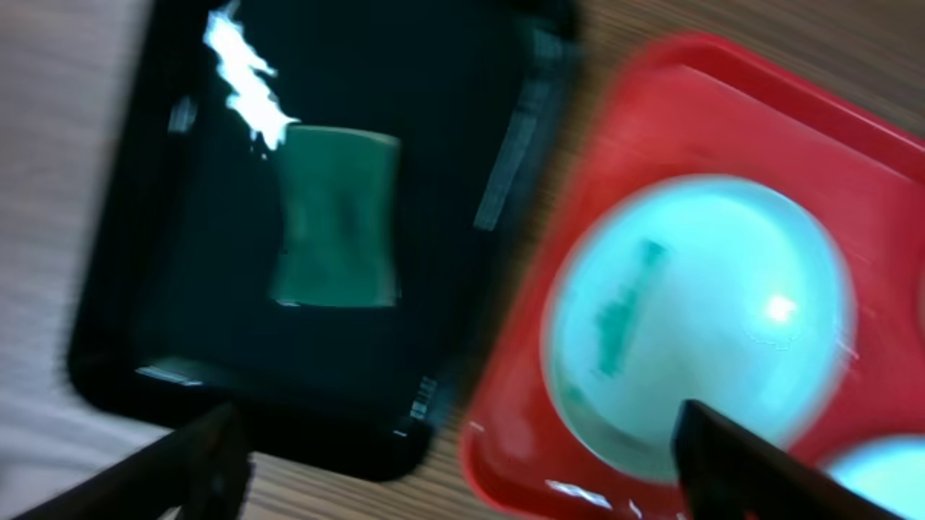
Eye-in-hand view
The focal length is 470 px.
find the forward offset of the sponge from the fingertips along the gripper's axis 17.0 centimetres along the approach axis.
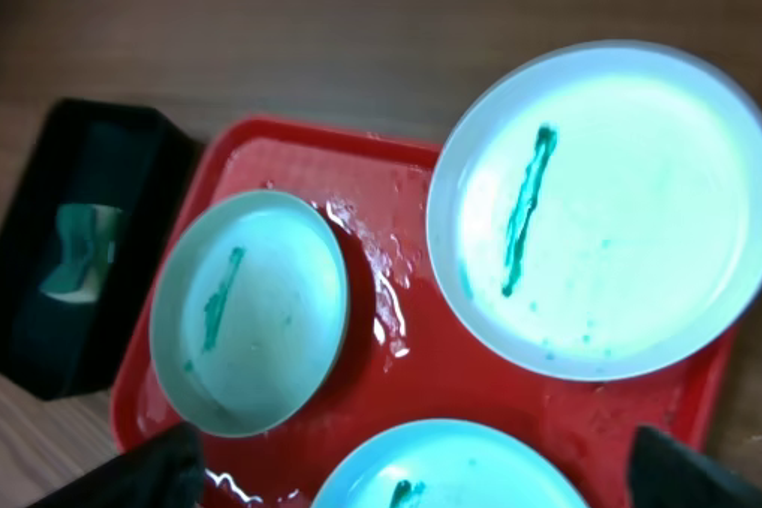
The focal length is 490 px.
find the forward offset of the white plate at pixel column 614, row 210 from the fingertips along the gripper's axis 19.7 centimetres along the approach axis.
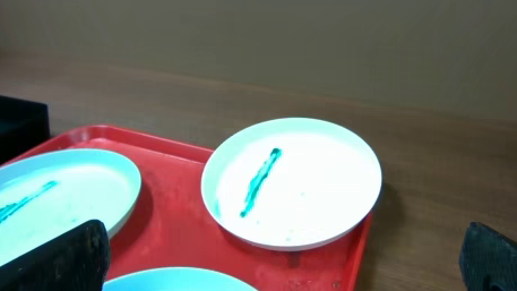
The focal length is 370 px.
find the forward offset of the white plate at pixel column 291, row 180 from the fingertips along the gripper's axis 25.4 centimetres along the approach axis.
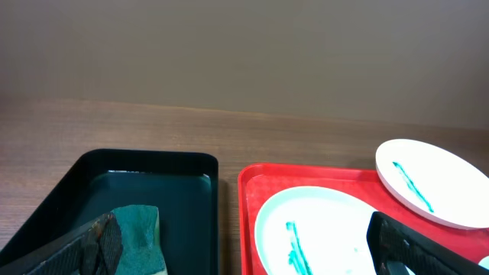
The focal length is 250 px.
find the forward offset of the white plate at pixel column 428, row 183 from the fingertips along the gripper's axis 26.8 centimetres along the approach axis.
